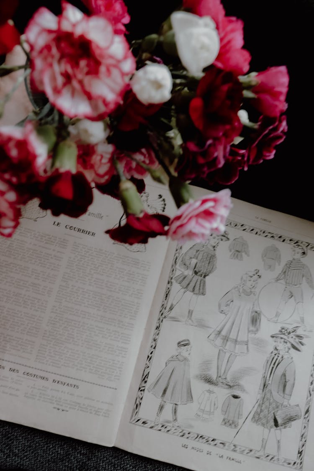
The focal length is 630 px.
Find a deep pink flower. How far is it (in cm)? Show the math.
Pixel: (78, 61)
Edges: (39, 9), (114, 108)
Apparent size = √((114 - 39)² + (108 - 9)²) = 124 px
True size ≈ 7.7 cm
Distance = focal length · true size / apparent size = 630 · 7.7 / 124 = 39.1 cm
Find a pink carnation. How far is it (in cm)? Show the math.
Pixel: (201, 217)
Edges: (169, 237), (230, 199)
Apparent size = √((230 - 169)² + (237 - 199)²) = 72 px
True size ≈ 4.9 cm
Distance = focal length · true size / apparent size = 630 · 4.9 / 72 = 42.9 cm
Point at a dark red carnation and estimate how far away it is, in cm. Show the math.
Pixel: (217, 105)
Edges: (217, 69), (217, 138)
Apparent size = 138 - 69 = 69 px
True size ≈ 4.6 cm
Distance = focal length · true size / apparent size = 630 · 4.6 / 69 = 42.0 cm
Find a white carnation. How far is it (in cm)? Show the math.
Pixel: (195, 41)
Edges: (186, 11), (203, 74)
Apparent size = √((203 - 186)² + (74 - 11)²) = 65 px
True size ≈ 4.1 cm
Distance = focal length · true size / apparent size = 630 · 4.1 / 65 = 39.7 cm
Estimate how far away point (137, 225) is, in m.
0.428
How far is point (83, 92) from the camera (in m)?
0.394
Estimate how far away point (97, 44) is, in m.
0.382
